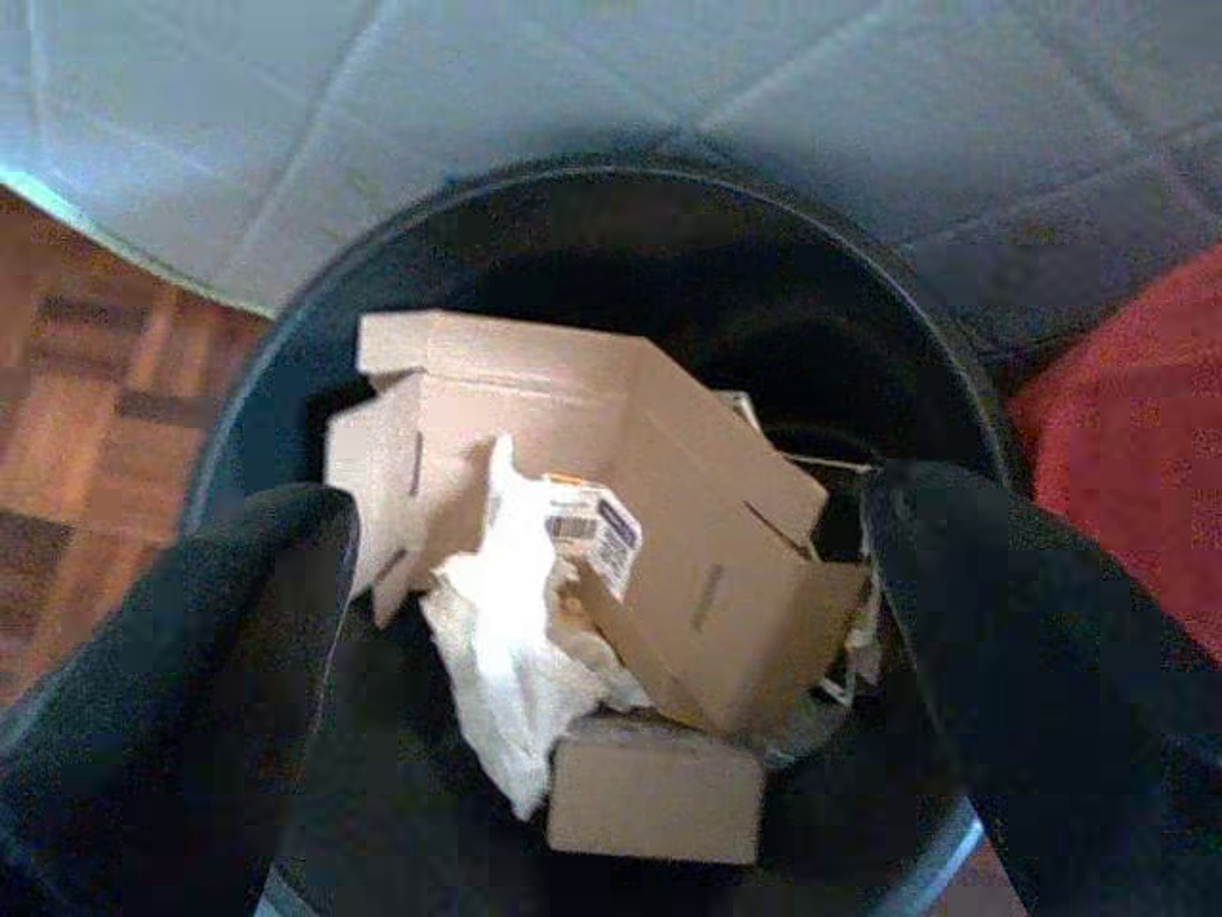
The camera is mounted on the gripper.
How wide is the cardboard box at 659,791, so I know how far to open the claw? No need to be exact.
2 inches, roughly.
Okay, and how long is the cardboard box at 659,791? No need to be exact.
Looks like 3 inches.
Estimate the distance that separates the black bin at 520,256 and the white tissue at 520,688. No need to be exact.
Somewhere around 7 inches.
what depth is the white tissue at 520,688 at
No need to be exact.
About 13 inches from the camera.
